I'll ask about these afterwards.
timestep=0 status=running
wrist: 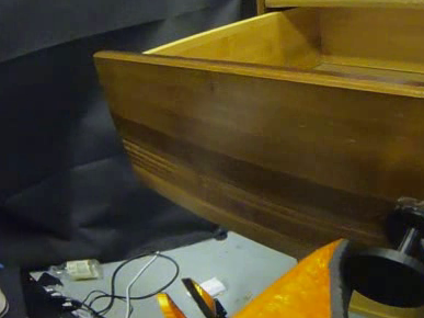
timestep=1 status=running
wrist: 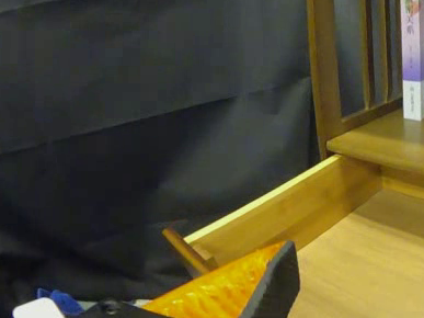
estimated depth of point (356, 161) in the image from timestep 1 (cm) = 42.4
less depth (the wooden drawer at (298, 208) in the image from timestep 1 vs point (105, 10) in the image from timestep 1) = wooden drawer at (298, 208) in the image from timestep 1
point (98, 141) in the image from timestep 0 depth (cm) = 83.7
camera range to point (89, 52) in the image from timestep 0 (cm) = 79.1
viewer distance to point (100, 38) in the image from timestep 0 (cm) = 78.9
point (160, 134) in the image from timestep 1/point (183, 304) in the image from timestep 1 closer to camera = point (183, 304) in the image from timestep 1
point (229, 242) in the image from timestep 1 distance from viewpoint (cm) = 34.9
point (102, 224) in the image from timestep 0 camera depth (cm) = 89.2
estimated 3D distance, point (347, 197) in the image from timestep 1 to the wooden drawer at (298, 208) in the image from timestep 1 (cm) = 8.4
